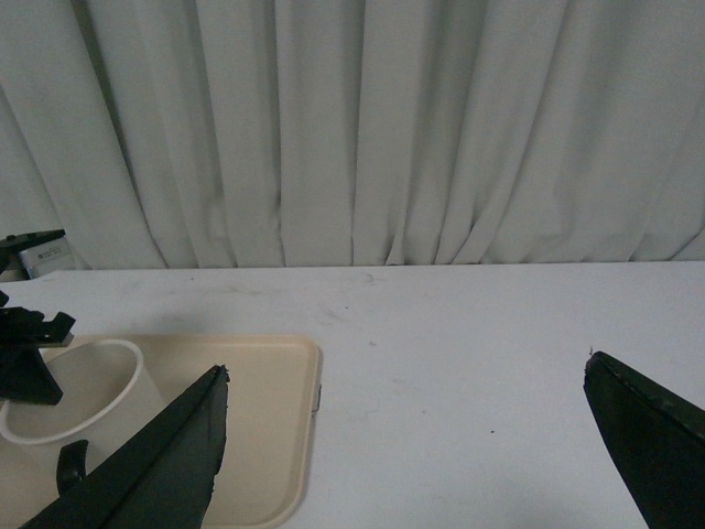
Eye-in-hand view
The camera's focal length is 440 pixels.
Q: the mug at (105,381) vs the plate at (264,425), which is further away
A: the plate
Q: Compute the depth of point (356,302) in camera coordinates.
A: 58.3 cm
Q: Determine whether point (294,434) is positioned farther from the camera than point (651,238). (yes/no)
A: no
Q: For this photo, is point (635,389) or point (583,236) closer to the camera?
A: point (635,389)
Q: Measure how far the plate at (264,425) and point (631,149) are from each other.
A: 53.4 cm
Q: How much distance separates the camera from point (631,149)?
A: 53.8 cm
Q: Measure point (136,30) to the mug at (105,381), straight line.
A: 36.9 cm
